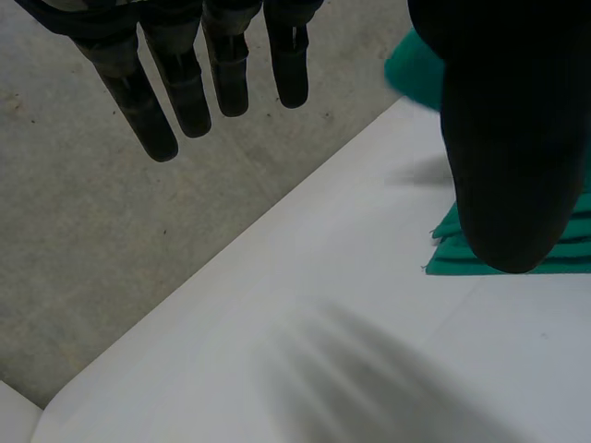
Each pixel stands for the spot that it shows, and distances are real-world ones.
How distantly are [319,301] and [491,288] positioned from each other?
0.18 meters

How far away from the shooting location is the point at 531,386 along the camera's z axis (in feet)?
0.67

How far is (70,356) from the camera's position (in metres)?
0.65

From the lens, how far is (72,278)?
25.06 inches

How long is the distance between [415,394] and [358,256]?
0.20 meters

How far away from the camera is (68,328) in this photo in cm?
64.3

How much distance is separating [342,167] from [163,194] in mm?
343

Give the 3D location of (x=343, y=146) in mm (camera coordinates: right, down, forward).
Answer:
(107, -176, 816)

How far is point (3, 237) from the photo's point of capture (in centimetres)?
58.8

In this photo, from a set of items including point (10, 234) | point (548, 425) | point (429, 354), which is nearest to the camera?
point (548, 425)

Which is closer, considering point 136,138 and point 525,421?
point 525,421

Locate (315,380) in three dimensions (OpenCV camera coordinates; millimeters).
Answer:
(16, 134, 309)

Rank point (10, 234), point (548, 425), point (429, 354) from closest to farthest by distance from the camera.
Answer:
point (548, 425)
point (429, 354)
point (10, 234)

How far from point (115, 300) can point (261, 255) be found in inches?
11.96

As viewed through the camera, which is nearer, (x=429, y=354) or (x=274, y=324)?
(x=429, y=354)

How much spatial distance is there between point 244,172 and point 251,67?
0.21 meters

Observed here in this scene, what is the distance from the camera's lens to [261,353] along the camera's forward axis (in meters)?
0.38

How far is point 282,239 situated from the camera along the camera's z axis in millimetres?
595

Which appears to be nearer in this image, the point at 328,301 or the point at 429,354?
the point at 429,354

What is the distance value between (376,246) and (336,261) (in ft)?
0.17

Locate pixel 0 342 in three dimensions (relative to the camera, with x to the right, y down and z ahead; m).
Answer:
(-0.497, 0.199, 0.604)

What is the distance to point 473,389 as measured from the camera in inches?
8.75

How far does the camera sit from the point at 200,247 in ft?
2.37
